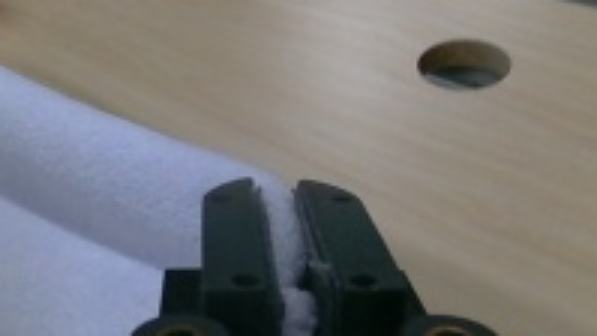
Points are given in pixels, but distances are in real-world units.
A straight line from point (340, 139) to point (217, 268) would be 27.0 cm long.
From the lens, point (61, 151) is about 15.8 cm away.
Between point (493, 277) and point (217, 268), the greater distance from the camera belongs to point (493, 277).
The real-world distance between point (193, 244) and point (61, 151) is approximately 5.1 cm.
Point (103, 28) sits 46.8 cm from the camera.
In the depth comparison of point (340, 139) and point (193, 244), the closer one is point (193, 244).
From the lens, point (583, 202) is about 30.0 cm away.
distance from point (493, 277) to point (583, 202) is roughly 5.9 cm
